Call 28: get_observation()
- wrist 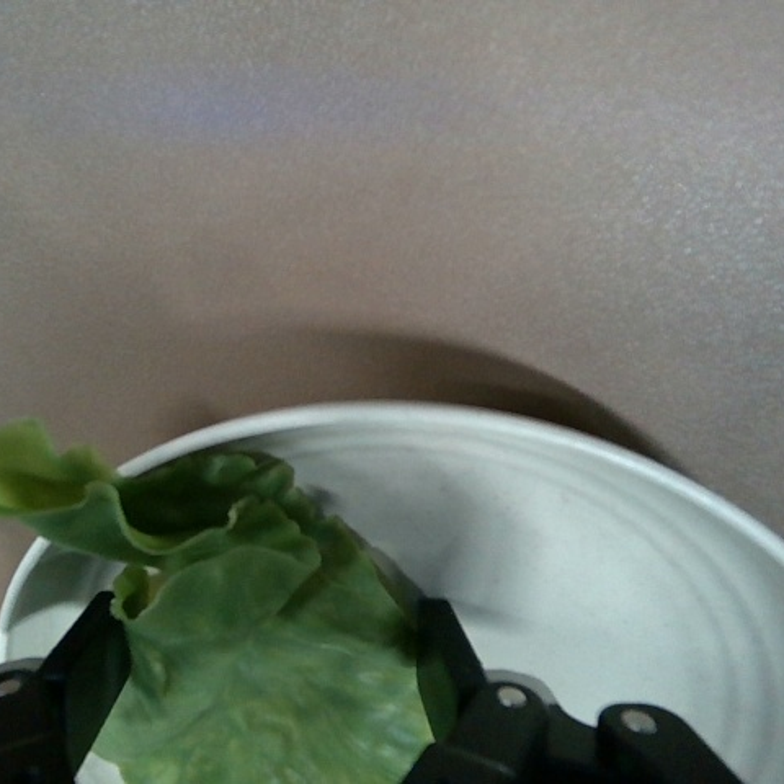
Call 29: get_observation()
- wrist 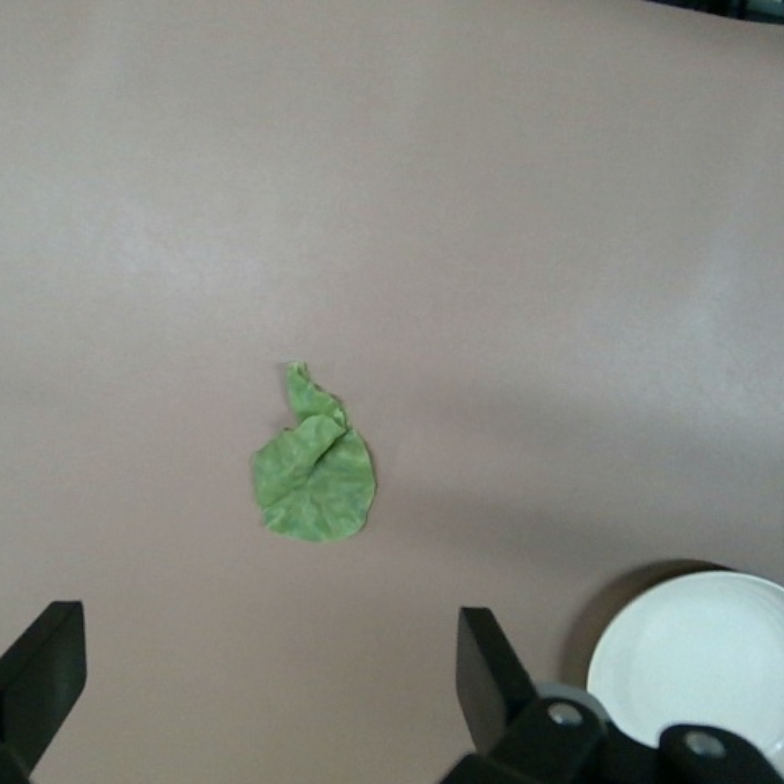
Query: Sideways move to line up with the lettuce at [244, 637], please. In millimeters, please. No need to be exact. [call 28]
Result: Left: 3 mm.
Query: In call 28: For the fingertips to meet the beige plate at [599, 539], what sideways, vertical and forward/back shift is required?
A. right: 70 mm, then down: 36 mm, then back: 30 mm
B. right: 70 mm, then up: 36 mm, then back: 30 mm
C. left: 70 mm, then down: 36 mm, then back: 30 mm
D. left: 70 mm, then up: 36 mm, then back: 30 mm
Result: B
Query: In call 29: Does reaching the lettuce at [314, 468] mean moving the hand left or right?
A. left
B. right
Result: B
